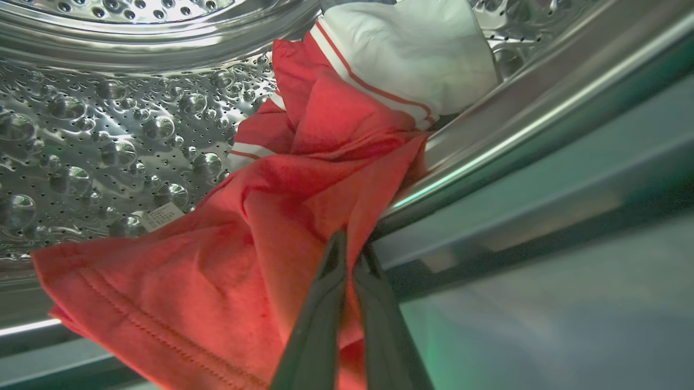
Query: in the picture how much farther away the spot at (384, 90) is than the spot at (207, 277)
Tell me briefly.
Result: Close to 5.5 centimeters.
Query: Measured from the camera, is the spot at (112, 179) farther than the spot at (198, 129)? True or false?
Result: False
Query: Of the two, the spot at (358, 120) and the spot at (84, 66), which is closest to the camera? Answer in a sentence.
Result: The spot at (358, 120) is nearer the lens.
Query: What distance separates the spot at (320, 47) from the camera? Tell me briefly.
Result: 19.7 centimeters, roughly.
